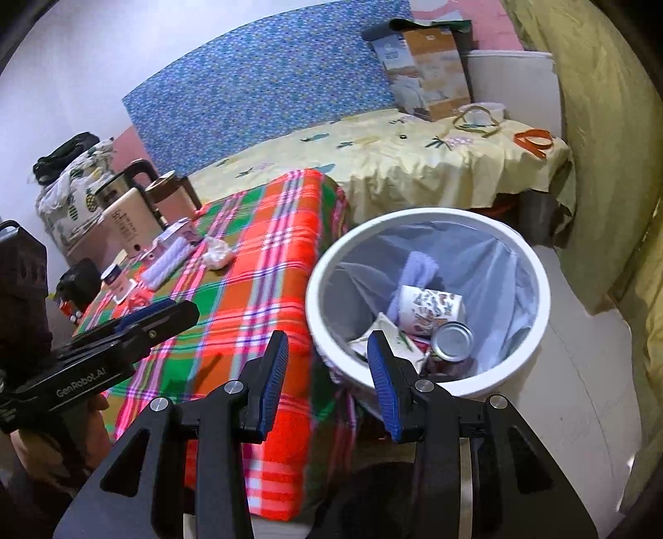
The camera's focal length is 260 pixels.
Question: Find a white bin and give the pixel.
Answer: (535, 265)

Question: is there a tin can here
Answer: yes

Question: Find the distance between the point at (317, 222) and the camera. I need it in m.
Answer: 0.392

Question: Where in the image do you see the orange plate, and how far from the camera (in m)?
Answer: no orange plate in view

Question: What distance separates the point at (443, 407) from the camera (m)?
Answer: 0.063

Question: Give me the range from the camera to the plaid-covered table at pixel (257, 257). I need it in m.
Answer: 0.334

